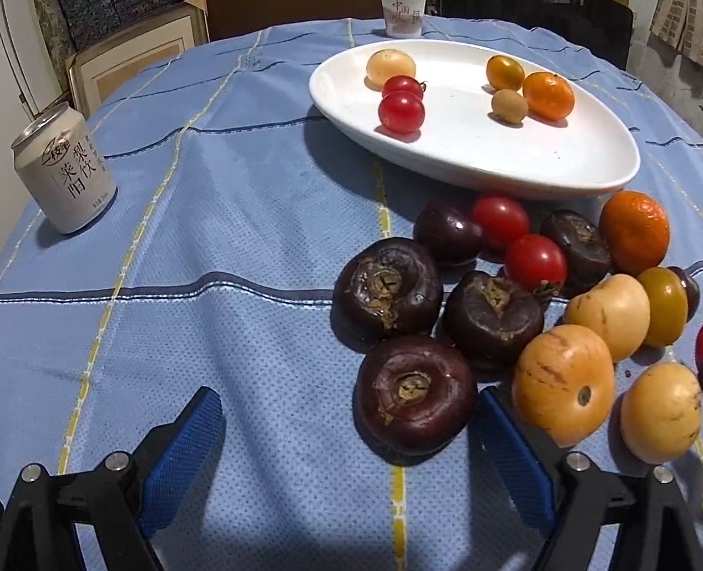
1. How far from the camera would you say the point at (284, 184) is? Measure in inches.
around 7.8 in
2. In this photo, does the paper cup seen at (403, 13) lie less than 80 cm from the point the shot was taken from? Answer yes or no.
yes
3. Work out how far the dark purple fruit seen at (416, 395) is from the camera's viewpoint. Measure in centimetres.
around 10.3 cm
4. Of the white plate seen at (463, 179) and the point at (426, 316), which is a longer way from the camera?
the white plate seen at (463, 179)
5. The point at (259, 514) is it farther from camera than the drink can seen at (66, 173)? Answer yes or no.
no
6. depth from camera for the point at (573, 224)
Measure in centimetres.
around 14.4 cm
